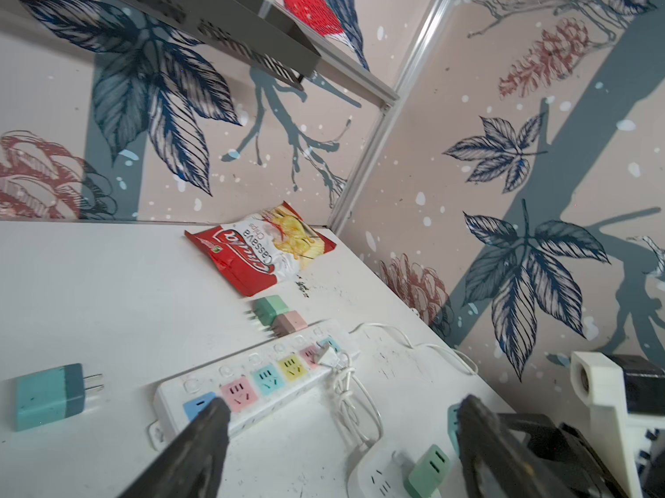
**In the picture, does the green plug seen at (424, 480) sit to the left or to the right of the jaws of the gripper?**
right

**So in this frame, is the teal USB plug seen at (51, 392) off to the right or the left of the gripper?**
left

**Does the white square socket block seen at (260, 377) have to be shifted right or left in the frame to come in line with the gripper?**
right

**To get the green plug seen at (424, 480) onto the teal USB plug seen at (51, 392), is the required image direction down or up?**
up

